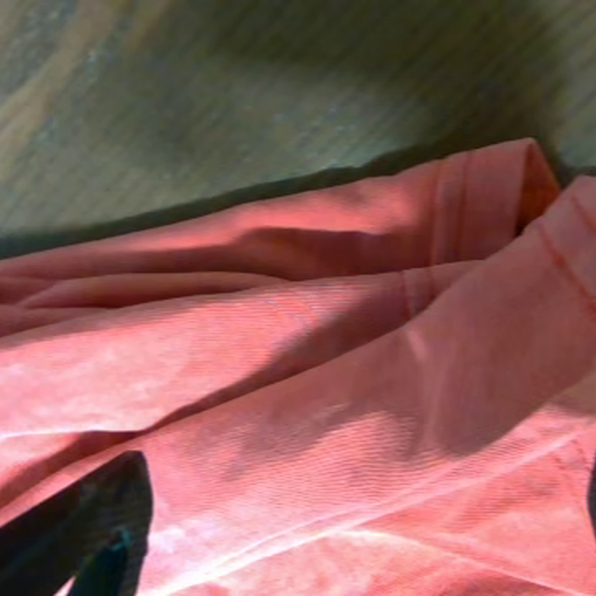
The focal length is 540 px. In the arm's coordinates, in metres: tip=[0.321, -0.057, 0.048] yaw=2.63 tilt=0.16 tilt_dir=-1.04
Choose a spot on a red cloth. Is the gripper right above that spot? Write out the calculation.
Red cloth: pixel (368, 361)
Going straight down, the gripper lands at: (384, 401)
Gap right in the picture ~ -0.004 m
Gap up in the picture ~ 0.007 m
Picture right, in the arm's axes = (cos(yaw), sin(yaw)) = (cos(2.63), sin(2.63)) = (-0.872, 0.490)
Picture up, in the arm's axes = (-sin(yaw), cos(yaw)) = (-0.490, -0.872)
Move = gap right * picture right + gap up * picture up = -0.004 * (-0.872, 0.490) + 0.007 * (-0.490, -0.872) = (0.000, -0.008) m
Target = tip + move = (0.321, -0.057) + (0.000, -0.008) = (0.321, -0.065) m
Distance to move = sqrt(0.000**2 + (-0.008)**2) = 0.008 m
Lined up (within 0.02 m)? 0.008 < 0.02, so yes
